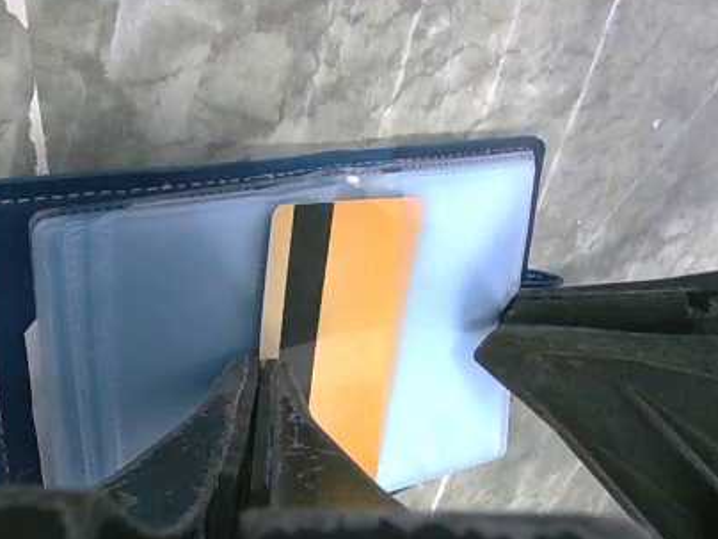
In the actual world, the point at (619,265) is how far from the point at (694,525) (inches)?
4.5 in
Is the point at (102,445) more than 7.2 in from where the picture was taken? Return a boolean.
false
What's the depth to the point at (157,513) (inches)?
2.7 in
